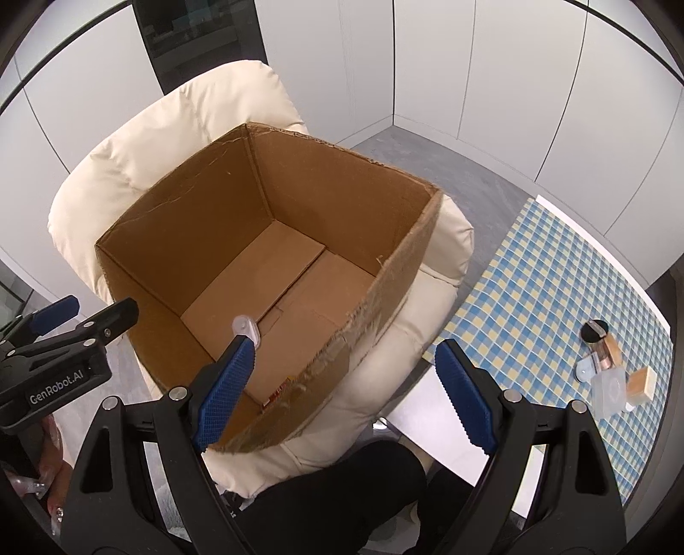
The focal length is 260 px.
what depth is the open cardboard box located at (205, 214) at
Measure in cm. 35.2
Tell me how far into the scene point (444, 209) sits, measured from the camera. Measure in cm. 34.8
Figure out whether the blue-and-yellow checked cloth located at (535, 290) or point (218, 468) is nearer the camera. point (218, 468)
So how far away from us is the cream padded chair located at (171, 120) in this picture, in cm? 32.4
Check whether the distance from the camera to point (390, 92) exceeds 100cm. Yes
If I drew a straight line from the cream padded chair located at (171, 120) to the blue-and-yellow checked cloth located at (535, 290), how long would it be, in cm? 66.3
